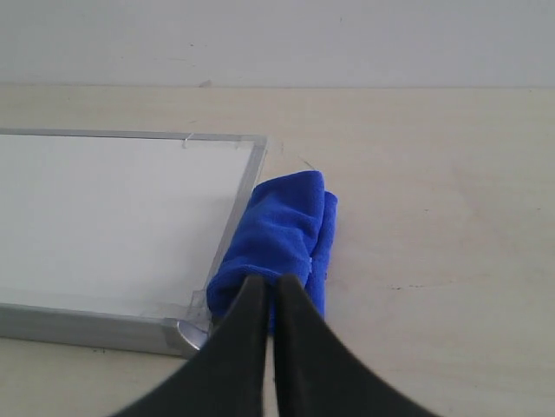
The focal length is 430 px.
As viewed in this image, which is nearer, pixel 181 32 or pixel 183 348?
pixel 183 348

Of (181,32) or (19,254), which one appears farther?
(181,32)

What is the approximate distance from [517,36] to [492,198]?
0.953ft

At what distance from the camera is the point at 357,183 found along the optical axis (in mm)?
451

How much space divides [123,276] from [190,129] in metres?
0.27

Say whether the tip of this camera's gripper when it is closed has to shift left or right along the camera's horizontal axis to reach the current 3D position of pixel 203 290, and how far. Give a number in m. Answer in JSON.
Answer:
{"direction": "left", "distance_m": 0.057}

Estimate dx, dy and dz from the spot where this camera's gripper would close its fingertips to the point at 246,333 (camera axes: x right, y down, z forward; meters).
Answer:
(-0.005, -0.004, -0.035)

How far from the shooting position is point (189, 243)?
15.23 inches

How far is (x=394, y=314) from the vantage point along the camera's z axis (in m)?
0.32

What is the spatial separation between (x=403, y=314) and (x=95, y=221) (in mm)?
296

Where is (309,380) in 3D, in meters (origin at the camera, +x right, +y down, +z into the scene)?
(0.005, 0.031, 0.070)

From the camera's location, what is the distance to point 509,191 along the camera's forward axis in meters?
0.42

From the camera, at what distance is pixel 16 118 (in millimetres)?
627

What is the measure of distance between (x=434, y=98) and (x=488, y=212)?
256mm

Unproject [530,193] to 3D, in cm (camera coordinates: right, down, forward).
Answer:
(24.8, 0.2, 42.2)

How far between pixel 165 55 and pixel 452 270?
0.53m

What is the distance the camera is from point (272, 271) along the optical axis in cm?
30.1

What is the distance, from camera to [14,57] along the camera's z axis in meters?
0.71

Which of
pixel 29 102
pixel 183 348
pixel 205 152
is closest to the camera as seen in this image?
pixel 183 348

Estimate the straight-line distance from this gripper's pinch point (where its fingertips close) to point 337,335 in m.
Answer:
0.20

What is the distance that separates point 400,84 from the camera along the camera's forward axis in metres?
0.64

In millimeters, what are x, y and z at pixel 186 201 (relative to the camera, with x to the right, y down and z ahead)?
(-92, 10, 440)

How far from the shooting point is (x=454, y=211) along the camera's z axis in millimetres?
406

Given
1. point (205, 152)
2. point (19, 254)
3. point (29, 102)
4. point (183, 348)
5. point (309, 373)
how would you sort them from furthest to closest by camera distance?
point (29, 102), point (205, 152), point (19, 254), point (183, 348), point (309, 373)

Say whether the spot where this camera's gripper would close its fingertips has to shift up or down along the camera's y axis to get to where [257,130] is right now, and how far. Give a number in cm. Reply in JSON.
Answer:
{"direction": "up", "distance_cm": 11.1}

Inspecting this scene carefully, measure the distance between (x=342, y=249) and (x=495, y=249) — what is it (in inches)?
5.00

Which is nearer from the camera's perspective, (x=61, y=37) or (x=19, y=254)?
(x=19, y=254)
